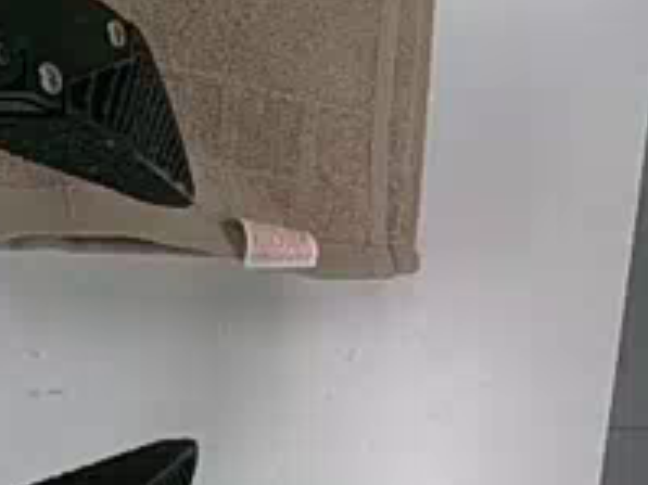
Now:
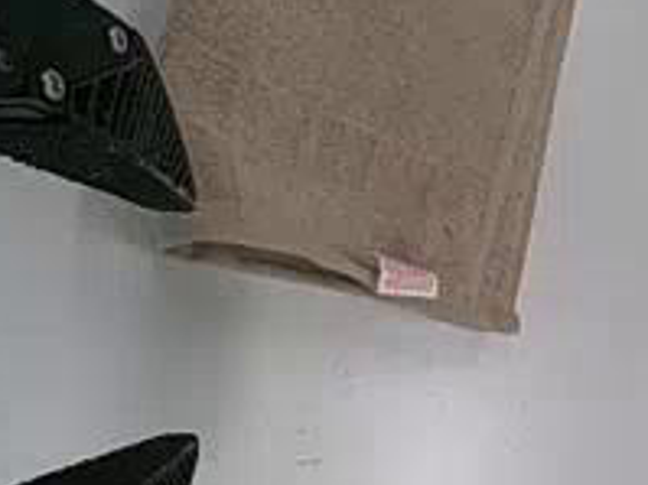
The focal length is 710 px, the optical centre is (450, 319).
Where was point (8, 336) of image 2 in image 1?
out of view
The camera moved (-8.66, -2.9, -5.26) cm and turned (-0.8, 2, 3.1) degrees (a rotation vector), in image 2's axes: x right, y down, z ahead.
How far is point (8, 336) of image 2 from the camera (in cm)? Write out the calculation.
Match in image 1: out of view, so can't triangulate
Depth by eye ≈ 22.1 cm
